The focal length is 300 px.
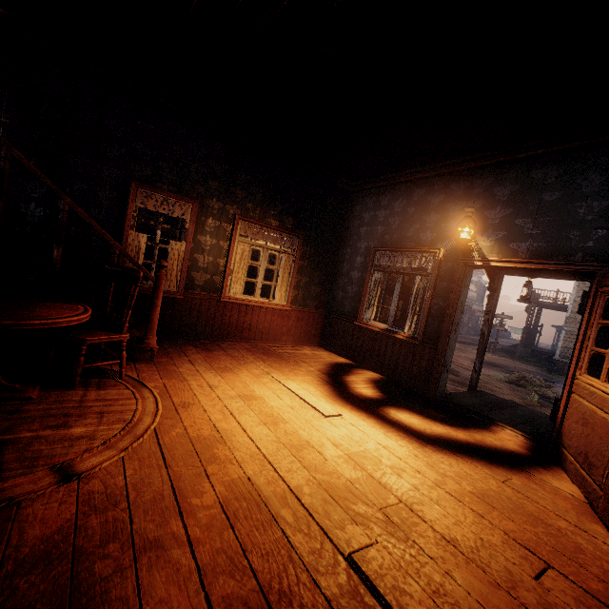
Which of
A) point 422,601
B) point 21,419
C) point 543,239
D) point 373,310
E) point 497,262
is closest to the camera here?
point 422,601

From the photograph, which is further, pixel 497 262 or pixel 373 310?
pixel 373 310

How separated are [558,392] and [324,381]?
13.7 m

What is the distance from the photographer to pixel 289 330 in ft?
22.5

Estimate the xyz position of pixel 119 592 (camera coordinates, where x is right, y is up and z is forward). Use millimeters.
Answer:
(-780, -1213, 1283)

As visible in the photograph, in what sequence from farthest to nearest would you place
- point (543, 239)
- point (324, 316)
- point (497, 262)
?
point (324, 316)
point (497, 262)
point (543, 239)

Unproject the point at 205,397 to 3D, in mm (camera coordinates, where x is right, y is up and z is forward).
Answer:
(-1087, -1014, 3328)

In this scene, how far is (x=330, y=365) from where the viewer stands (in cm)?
560

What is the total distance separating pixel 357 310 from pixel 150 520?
5421mm

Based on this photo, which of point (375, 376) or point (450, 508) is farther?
point (375, 376)

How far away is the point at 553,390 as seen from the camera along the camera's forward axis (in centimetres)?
1319

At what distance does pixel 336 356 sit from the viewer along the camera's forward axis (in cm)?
651

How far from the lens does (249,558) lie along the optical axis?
5.10 ft

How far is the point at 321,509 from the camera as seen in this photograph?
200cm

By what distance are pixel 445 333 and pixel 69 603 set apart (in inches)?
192

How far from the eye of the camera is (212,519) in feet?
5.74

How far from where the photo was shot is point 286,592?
56.0 inches

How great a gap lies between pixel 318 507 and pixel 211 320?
437 cm

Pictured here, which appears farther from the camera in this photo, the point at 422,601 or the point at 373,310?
the point at 373,310

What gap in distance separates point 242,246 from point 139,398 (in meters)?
3.60

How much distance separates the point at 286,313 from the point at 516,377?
38.7 feet

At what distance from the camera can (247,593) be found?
1383 mm

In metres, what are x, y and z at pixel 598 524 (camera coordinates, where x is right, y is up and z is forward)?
(2.35, -1.77, 2.44)
